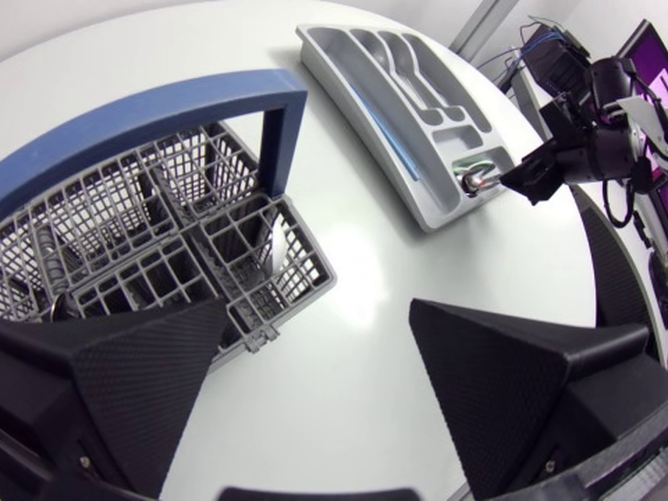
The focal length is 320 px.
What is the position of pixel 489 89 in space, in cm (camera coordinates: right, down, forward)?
(39.8, -39.5, 65.1)

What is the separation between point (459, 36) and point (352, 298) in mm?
776

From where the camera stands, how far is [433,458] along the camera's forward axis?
27.8 cm

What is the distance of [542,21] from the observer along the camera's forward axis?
0.785m

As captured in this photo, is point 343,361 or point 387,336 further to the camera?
point 387,336

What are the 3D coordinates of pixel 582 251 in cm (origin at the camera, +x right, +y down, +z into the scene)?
(55.0, 1.4, 53.9)

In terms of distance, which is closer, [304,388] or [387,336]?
[304,388]

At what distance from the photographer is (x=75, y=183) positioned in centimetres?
14.8

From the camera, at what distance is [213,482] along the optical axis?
0.205 metres

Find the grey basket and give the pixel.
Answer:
(251, 313)

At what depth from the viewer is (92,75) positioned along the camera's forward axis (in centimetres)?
29.8

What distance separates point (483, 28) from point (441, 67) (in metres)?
0.301

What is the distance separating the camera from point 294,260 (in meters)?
0.183

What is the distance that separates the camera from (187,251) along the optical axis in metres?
0.160

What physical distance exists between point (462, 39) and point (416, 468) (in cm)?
91.8

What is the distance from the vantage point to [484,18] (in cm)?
57.7

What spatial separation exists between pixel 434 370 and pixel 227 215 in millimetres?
138

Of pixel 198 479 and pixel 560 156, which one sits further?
pixel 560 156
